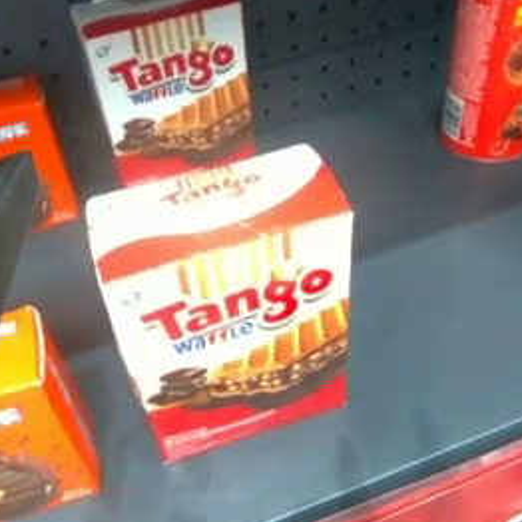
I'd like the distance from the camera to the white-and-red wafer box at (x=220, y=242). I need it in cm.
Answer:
24.0 cm.
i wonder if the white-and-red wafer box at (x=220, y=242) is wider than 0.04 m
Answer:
Yes.
